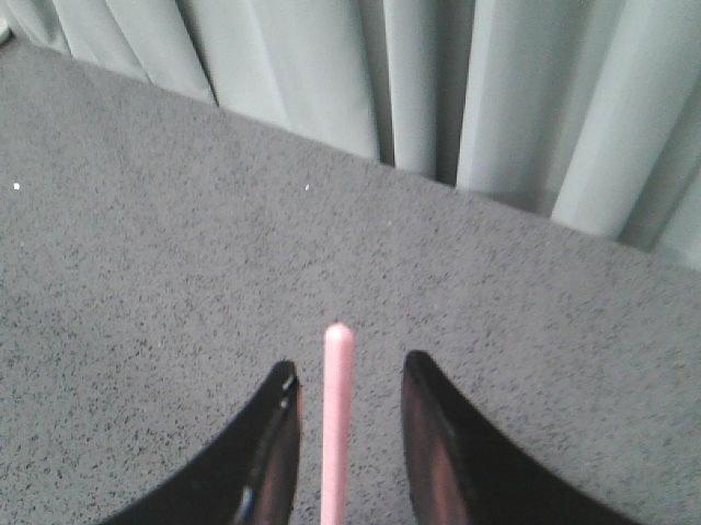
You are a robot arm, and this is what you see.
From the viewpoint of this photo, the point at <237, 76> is 0.53 m away.
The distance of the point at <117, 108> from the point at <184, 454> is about 0.40 m.
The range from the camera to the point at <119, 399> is 0.37 m.
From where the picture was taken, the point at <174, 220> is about 0.47 m away.
